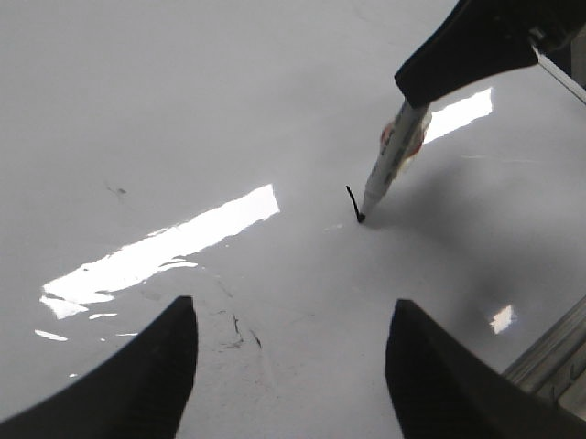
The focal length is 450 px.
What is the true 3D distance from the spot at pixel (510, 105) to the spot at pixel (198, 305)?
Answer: roughly 0.380 m
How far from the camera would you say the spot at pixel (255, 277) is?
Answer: roughly 0.275 m
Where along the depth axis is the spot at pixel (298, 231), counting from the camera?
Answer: roughly 0.304 m
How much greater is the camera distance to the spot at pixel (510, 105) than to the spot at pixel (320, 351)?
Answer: roughly 0.205 m
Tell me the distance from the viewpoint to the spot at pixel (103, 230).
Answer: roughly 0.267 m
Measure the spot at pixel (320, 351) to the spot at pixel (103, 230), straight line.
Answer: roughly 0.145 m
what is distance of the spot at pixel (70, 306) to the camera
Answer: roughly 0.238 m
